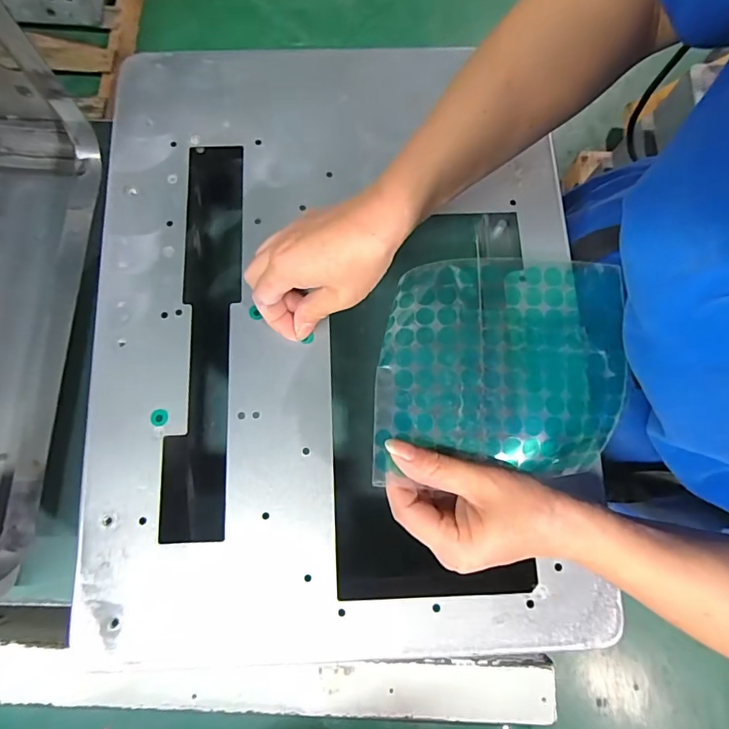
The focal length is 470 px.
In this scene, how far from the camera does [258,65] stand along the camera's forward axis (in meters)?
0.381

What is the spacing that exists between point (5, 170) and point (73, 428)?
0.974 feet

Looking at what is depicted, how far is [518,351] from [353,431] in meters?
0.204

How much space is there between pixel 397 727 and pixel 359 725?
0.032 m

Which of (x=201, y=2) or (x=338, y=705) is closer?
(x=338, y=705)

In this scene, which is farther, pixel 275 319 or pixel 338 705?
pixel 338 705

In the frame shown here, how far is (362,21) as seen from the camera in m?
1.478

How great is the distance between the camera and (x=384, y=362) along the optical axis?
29.7 centimetres

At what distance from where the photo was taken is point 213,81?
1.243ft

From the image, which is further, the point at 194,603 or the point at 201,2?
the point at 201,2

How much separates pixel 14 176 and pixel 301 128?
0.352 meters

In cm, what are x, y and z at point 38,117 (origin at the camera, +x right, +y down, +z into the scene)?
(-33.4, -25.3, 47.2)

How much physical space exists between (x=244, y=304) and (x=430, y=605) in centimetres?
23.7

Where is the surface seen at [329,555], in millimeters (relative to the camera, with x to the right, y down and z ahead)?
(-23, 123, 301)

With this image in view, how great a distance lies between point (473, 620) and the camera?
0.968 ft

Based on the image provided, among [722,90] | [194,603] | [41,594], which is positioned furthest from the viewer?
[41,594]

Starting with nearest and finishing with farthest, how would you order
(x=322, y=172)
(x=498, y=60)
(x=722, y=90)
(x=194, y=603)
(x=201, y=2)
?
(x=722, y=90) < (x=498, y=60) < (x=194, y=603) < (x=322, y=172) < (x=201, y=2)

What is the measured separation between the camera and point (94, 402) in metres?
0.318

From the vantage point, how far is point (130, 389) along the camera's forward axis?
1.058 ft

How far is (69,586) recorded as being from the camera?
0.413 m

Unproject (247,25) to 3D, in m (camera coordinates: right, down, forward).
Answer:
(-0.358, -1.034, 1.425)

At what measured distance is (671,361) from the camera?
0.771 ft

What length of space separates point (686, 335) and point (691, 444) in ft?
0.187
